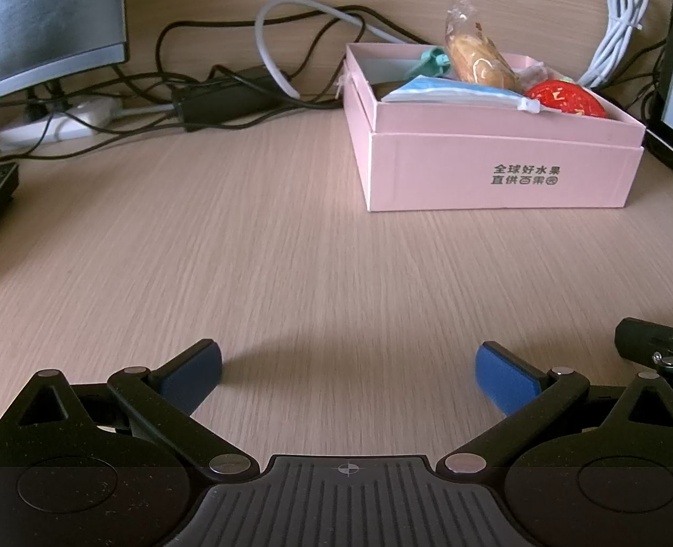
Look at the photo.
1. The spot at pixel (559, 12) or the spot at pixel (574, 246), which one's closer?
spot at pixel (574, 246)
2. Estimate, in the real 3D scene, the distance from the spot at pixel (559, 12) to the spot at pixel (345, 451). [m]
0.464
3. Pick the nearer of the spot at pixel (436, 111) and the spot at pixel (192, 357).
spot at pixel (192, 357)
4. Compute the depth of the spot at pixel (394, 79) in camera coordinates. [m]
0.330
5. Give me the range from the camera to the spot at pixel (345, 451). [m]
0.132
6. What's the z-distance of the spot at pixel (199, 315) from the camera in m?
0.180
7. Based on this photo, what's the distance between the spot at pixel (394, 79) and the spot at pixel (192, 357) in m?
0.306
